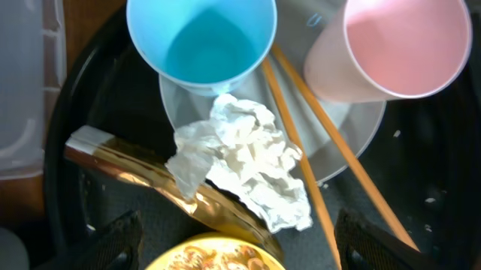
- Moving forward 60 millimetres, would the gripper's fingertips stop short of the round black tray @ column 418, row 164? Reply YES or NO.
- YES.
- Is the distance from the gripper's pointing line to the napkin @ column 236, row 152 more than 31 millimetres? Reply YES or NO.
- NO.
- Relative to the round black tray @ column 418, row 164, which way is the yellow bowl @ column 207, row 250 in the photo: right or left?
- Left.
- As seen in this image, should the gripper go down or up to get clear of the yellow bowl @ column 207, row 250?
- Up.
